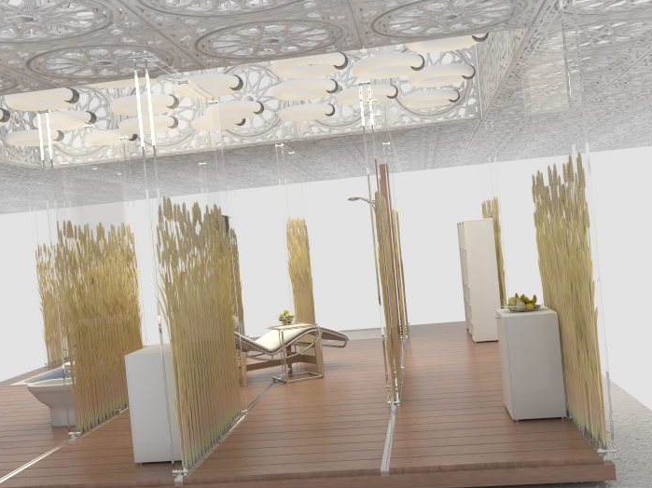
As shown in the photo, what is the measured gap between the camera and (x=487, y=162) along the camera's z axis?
33.1 ft

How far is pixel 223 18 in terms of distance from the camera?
5.13 metres

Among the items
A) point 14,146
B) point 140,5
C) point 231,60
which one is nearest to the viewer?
point 140,5

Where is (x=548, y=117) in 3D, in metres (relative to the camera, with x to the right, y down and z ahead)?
(1.43, -0.81, 5.38)

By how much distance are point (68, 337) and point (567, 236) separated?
381cm

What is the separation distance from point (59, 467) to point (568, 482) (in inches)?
129

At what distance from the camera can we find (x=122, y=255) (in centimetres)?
774

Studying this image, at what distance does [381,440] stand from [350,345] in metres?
5.26

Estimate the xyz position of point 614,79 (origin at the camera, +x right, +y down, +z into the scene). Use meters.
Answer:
(3.03, -1.73, 8.88)

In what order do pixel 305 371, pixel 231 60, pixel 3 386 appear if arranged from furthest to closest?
pixel 3 386 > pixel 305 371 > pixel 231 60

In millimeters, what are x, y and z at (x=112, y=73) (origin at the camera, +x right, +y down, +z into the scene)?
(-1646, -1319, 6338)

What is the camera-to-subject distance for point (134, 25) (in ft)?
16.7

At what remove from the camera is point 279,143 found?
37.7ft

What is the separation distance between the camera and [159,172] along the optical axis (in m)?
5.02

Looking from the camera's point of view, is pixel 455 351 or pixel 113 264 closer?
pixel 113 264

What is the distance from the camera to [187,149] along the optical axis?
18.8 feet

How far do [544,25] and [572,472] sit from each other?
2707 millimetres

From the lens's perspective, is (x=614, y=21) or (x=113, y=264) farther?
(x=113, y=264)

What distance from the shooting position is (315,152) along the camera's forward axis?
12889 mm

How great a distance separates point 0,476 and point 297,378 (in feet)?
11.8

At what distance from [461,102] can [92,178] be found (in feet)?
18.3

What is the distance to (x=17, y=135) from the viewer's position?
1018cm

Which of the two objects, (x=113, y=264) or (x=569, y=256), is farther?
(x=113, y=264)
